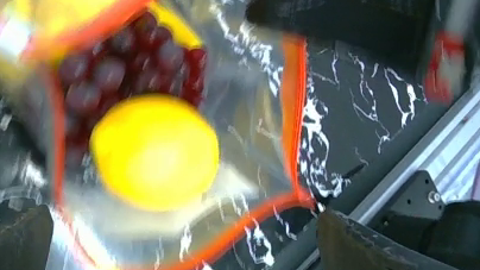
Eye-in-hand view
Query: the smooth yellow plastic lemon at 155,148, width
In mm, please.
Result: 73 mm
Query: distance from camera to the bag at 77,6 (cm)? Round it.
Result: 27 cm
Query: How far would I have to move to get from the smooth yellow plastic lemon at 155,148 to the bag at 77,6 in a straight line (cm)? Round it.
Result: 9 cm
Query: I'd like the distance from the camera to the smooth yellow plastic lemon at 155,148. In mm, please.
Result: 264 mm
